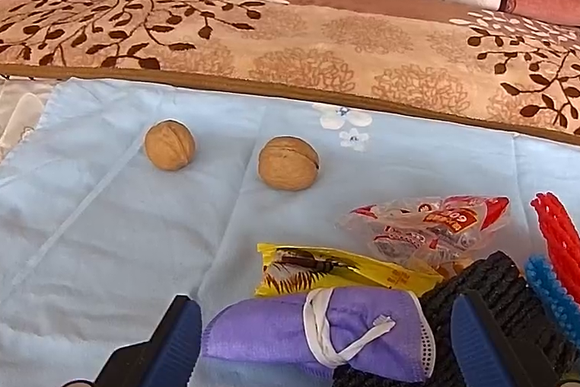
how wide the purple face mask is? Best guess: 3.7cm.
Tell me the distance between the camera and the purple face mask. The purple face mask sits about 17.9cm away.
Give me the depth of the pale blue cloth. 23.7cm.
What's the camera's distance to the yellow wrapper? Close to 22.3cm.
